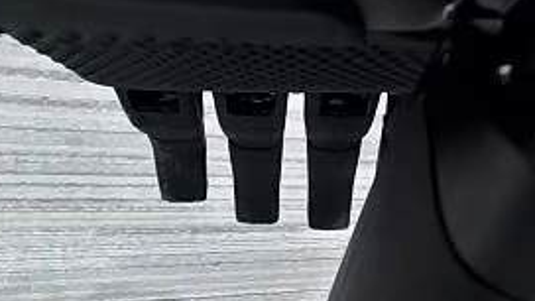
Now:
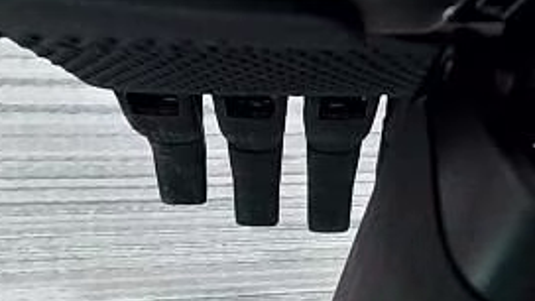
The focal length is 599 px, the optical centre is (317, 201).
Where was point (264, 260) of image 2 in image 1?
[110, 267]
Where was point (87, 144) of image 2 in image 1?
out of view
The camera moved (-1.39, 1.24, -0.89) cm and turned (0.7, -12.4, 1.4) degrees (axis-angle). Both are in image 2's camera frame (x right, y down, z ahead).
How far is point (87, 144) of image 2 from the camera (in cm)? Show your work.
In image 1: out of view, so can't triangulate
Depth by eye ≈ 60.5 cm
